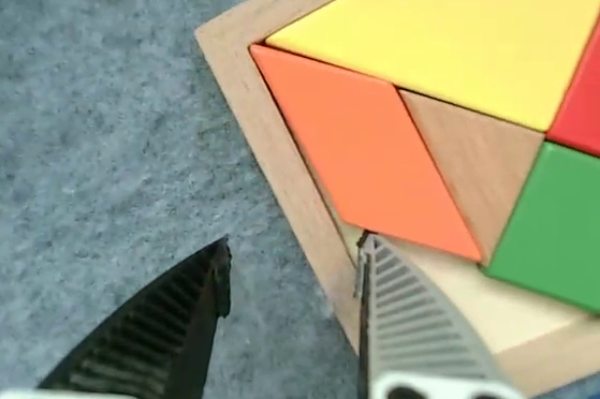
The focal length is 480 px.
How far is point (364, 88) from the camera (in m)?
0.113
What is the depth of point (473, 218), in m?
0.119
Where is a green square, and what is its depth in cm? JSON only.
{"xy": [549, 248], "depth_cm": 11.7}
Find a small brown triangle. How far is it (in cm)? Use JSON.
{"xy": [484, 154], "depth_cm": 11.5}
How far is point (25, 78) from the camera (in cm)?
13.3
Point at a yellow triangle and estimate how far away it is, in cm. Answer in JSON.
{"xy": [479, 25], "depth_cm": 10.9}
